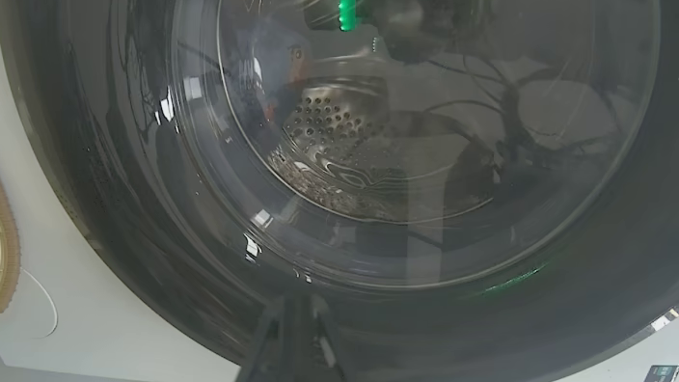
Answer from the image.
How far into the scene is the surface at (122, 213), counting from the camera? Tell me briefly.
The surface at (122, 213) has a depth from the camera of 12.8in.

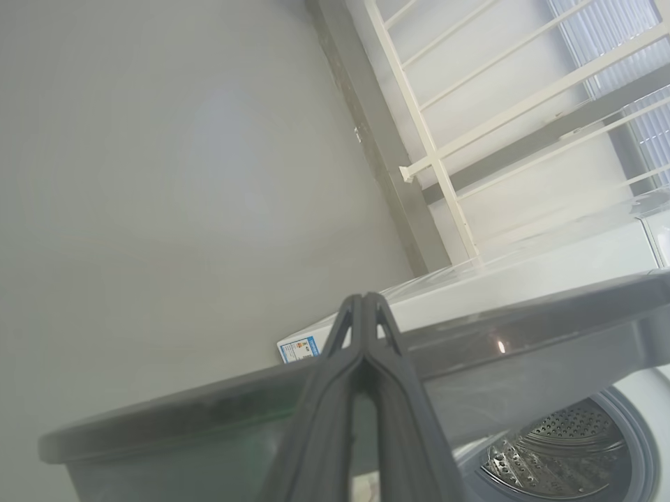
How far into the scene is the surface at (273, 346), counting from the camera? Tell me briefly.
The surface at (273, 346) has a depth from the camera of 27.9in.

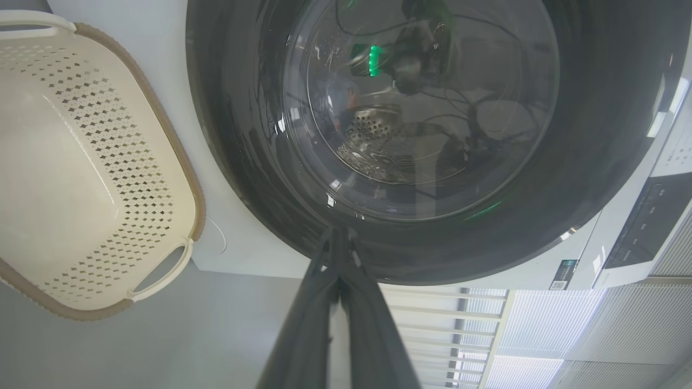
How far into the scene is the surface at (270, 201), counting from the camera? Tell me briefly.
The surface at (270, 201) has a depth from the camera of 14.1in.

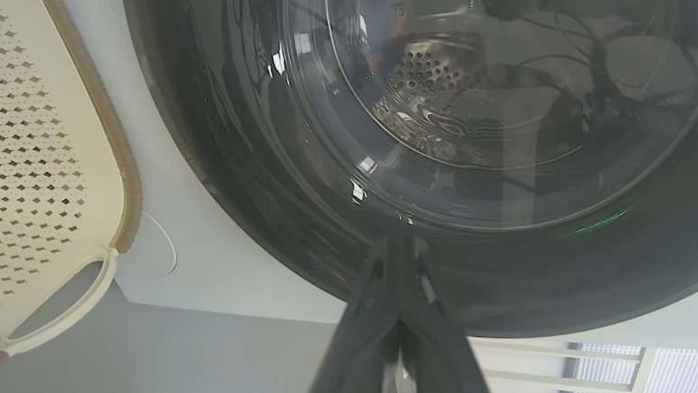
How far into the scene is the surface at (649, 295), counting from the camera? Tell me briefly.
The surface at (649, 295) has a depth from the camera of 11.4in.

